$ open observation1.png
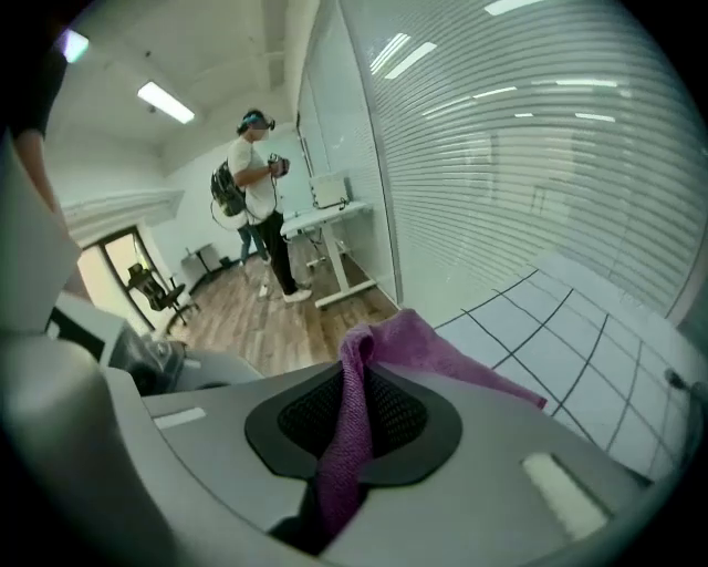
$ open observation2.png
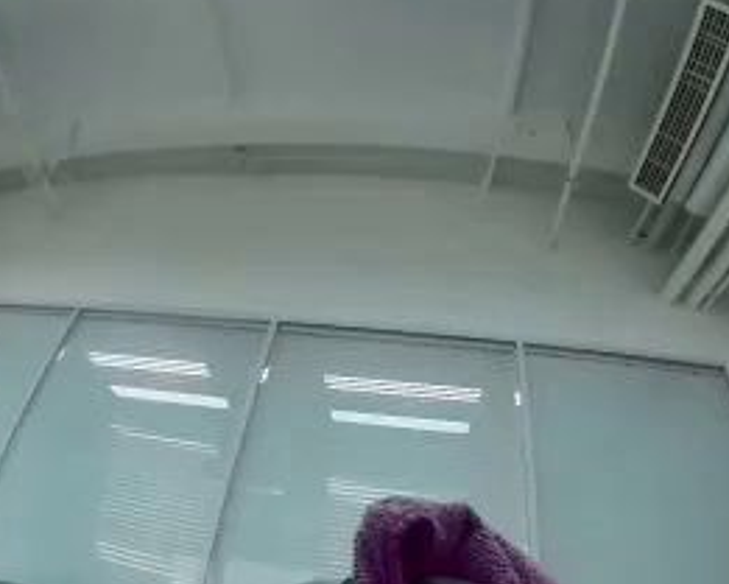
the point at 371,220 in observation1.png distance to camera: 1167 millimetres.
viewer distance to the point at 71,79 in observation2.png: 2086 millimetres.
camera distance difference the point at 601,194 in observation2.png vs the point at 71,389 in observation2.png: 762 millimetres.
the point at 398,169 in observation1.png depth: 689 millimetres.
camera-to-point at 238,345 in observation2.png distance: 1749 millimetres.
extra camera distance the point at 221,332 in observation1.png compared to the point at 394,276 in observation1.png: 428 millimetres.
